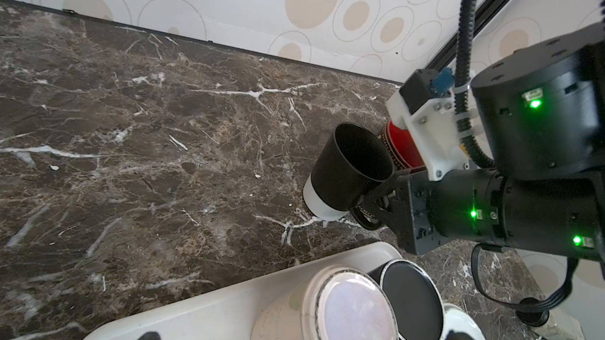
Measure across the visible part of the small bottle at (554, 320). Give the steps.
Actual size: about 5.2 cm
Edge pixels: (545, 337), (561, 309)
Size in the image = sqrt((561 - 545)^2 + (337 - 309)^2) = 32 px
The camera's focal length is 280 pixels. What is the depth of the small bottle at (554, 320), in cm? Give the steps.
Distance from the camera = focal length * actual size / size in the image = 280 * 5.2 / 32 = 45.5 cm
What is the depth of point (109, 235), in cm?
26.4
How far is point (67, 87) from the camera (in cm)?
31.6
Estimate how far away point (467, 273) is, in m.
0.485
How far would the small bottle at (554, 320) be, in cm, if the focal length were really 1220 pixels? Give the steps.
Distance from the camera = focal length * actual size / size in the image = 1220 * 5.2 / 32 = 198.2 cm
